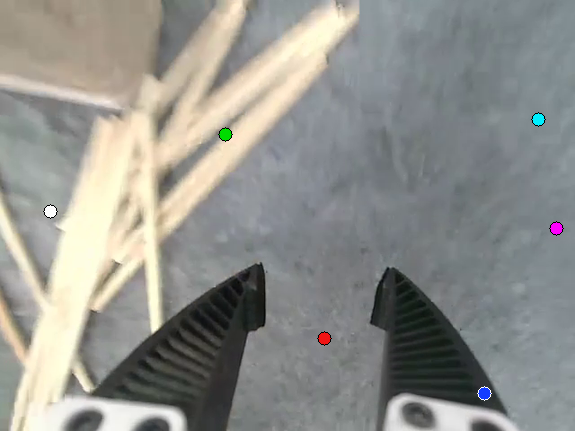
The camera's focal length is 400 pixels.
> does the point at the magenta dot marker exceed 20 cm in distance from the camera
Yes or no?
Yes
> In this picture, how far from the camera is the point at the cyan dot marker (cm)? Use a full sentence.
The image puts the point at the cyan dot marker at a depth of 23.8 cm.
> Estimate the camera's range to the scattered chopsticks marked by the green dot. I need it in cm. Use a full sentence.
The camera sees the scattered chopsticks marked by the green dot at a depth of 22.8 cm.
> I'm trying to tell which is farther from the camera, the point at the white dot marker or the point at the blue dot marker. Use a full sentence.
Comparing the point at the blue dot marker and the point at the white dot marker, the more distant object is the point at the white dot marker.
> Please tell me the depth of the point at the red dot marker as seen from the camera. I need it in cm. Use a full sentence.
The depth of the point at the red dot marker is 24.7 cm.
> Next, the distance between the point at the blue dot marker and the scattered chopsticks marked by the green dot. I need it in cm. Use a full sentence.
distance from the point at the blue dot marker to the scattered chopsticks marked by the green dot is roughly 18.4 cm
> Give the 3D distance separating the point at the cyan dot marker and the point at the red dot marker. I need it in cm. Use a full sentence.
The estimated distance from the point at the red dot marker to the point at the cyan dot marker is 18.1 cm.
